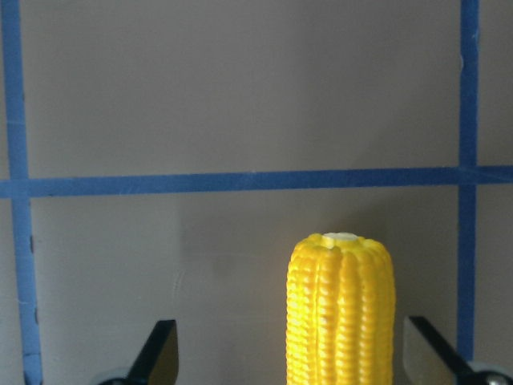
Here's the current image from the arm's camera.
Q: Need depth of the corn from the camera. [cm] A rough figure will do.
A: Depth: 16 cm.
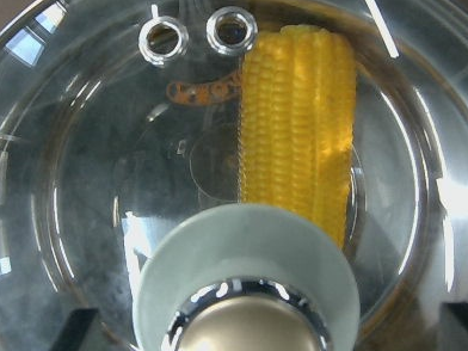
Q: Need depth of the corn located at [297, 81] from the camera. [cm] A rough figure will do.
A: Depth: 23 cm.
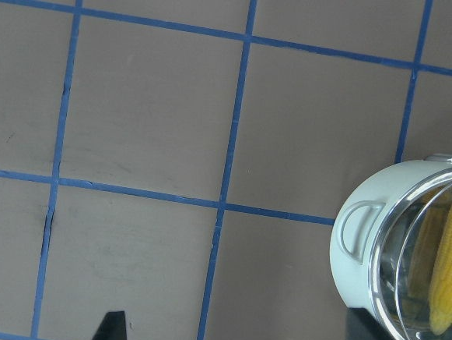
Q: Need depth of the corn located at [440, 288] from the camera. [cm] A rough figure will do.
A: Depth: 44 cm.
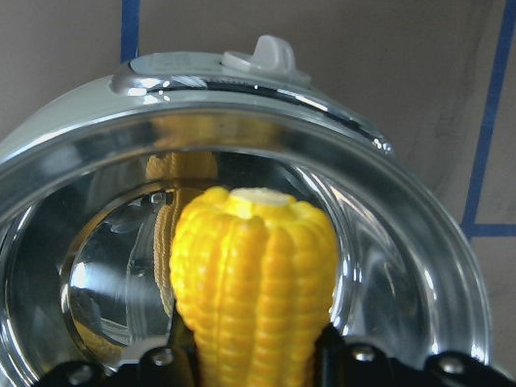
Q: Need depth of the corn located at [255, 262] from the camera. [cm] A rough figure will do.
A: Depth: 12 cm.
